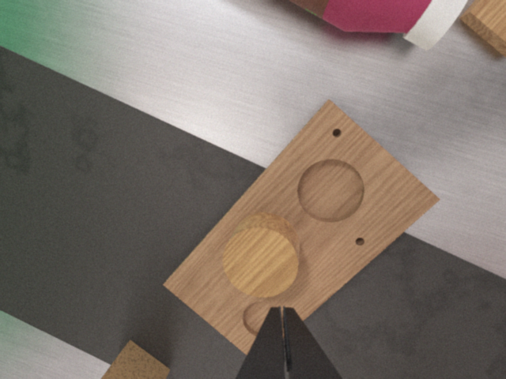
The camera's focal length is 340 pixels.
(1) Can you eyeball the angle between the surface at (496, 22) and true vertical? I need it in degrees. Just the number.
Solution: 90
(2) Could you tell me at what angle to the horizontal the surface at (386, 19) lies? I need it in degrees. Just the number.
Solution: 59
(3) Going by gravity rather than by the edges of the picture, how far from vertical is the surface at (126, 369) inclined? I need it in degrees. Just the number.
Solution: 0
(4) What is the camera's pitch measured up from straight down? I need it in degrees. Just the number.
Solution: 17
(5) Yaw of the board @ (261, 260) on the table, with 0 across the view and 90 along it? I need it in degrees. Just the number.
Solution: 50
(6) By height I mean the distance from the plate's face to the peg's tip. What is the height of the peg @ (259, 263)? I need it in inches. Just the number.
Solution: 1
